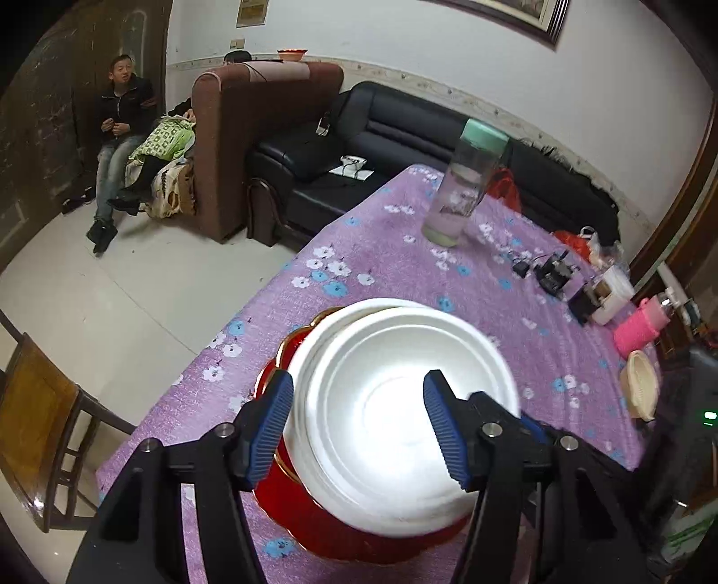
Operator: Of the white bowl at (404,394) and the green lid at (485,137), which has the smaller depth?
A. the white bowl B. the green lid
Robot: A
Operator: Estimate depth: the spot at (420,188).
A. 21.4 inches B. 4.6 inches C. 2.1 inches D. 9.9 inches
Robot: A
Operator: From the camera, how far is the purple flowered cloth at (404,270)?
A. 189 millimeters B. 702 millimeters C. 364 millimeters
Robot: C
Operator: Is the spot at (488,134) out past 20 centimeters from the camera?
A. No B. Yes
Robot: B
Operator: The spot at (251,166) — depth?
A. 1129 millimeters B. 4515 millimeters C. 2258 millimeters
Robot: A
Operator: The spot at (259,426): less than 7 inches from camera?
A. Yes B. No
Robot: A
